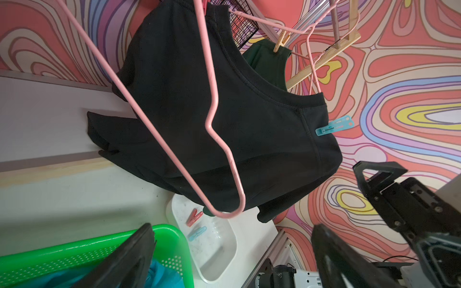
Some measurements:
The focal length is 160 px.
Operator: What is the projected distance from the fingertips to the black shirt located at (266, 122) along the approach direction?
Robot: About 21cm.
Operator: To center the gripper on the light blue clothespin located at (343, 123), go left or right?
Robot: For the light blue clothespin located at (343, 123), it's right.
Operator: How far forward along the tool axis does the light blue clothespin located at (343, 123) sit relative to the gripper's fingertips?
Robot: 18cm in the pointing direction.
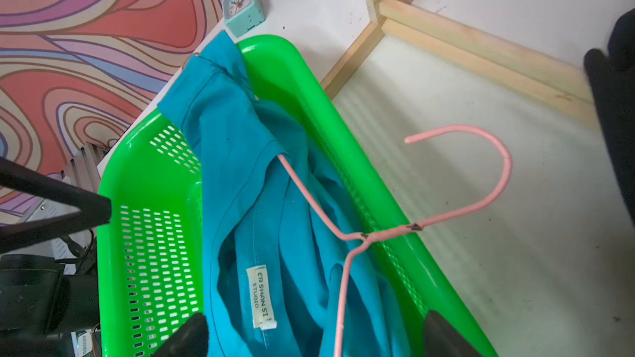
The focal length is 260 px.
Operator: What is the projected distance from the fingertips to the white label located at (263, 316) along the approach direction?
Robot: About 7cm.
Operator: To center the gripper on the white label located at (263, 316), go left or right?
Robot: For the white label located at (263, 316), it's left.
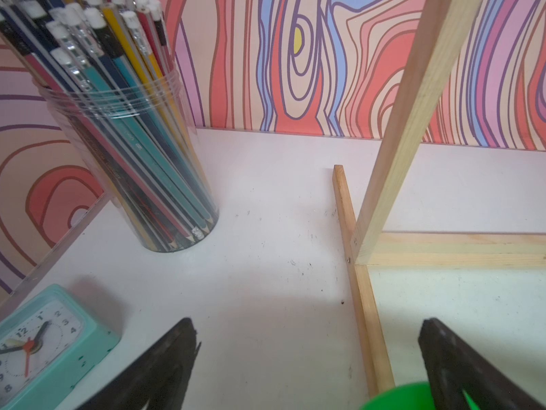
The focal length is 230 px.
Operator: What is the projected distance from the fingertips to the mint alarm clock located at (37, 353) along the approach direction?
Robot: About 3cm.
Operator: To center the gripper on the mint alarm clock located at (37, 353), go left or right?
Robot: For the mint alarm clock located at (37, 353), it's left.
